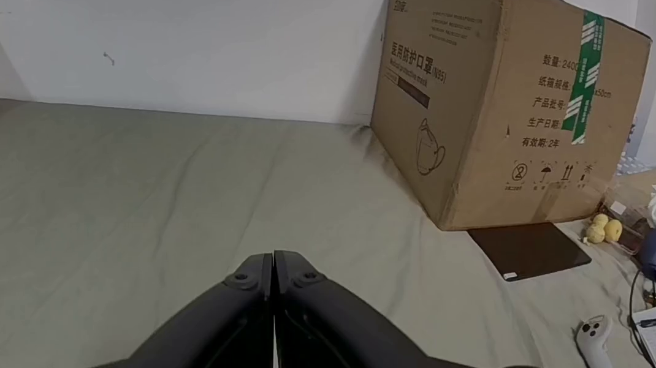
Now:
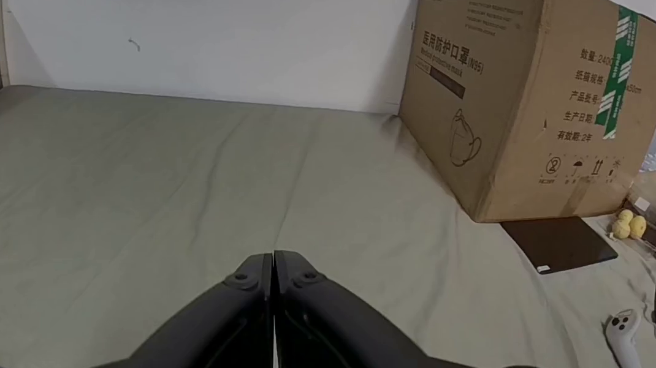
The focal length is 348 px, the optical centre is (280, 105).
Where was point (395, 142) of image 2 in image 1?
[364, 153]
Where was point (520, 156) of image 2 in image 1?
[483, 164]
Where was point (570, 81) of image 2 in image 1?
[533, 88]
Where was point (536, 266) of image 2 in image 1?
[503, 274]
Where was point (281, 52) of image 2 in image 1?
[252, 65]
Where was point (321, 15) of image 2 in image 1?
[291, 28]
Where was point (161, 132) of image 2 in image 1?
[132, 145]
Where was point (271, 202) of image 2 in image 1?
[235, 213]
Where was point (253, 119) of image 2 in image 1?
[224, 131]
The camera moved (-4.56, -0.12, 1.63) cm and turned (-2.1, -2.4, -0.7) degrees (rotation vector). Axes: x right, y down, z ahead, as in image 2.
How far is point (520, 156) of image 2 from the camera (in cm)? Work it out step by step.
Match in image 1: (483, 164)
Lens distortion: too large to triangulate
Depth ≈ 56.5 cm
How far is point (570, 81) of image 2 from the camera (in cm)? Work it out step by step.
Match in image 1: (533, 88)
Lens distortion: too large to triangulate
Depth ≈ 50.6 cm
